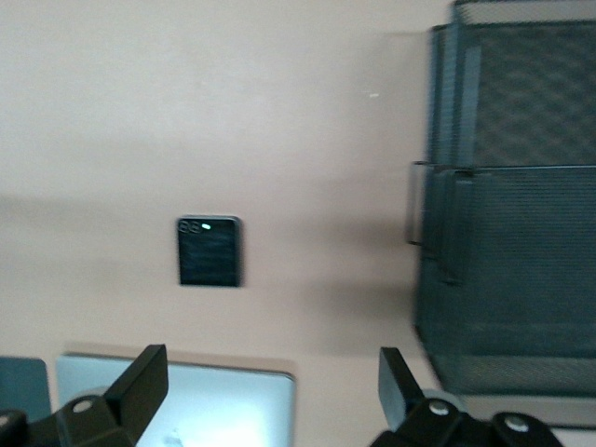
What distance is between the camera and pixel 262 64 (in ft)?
1.244

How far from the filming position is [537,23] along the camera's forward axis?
353mm

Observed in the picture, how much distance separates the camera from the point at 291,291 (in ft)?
1.397

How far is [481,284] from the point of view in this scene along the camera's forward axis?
15.78 inches

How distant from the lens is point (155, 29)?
37.9cm

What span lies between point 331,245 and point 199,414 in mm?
281

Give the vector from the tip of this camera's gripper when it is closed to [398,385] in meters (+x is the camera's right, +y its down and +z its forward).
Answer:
(0.043, -0.006, -0.045)

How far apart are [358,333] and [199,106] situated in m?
0.318

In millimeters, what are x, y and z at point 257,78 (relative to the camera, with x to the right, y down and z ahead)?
(-46, -156, 382)

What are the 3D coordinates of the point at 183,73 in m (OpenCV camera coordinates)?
(-0.125, -0.164, 0.386)

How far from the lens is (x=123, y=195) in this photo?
41.7 cm

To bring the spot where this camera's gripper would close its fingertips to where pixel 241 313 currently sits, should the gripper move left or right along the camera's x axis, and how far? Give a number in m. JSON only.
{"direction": "left", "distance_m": 0.060}

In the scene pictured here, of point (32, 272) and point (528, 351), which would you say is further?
point (32, 272)

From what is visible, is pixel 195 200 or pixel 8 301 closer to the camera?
pixel 195 200

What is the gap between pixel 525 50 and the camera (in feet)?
1.175

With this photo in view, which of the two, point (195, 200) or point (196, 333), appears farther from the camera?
point (196, 333)

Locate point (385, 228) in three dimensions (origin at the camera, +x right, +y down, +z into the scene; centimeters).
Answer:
(9.5, 0.4, 40.3)

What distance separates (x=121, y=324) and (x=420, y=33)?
0.479m

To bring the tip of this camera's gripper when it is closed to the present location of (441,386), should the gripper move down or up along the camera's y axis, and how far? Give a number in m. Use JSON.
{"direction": "down", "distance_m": 0.080}

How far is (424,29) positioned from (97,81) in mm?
353

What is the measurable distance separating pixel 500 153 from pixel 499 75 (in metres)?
0.078

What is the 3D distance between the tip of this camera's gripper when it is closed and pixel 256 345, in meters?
0.296

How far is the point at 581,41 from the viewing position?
0.354 m

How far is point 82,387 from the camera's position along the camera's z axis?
1.531 ft

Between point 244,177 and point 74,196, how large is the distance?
205 millimetres
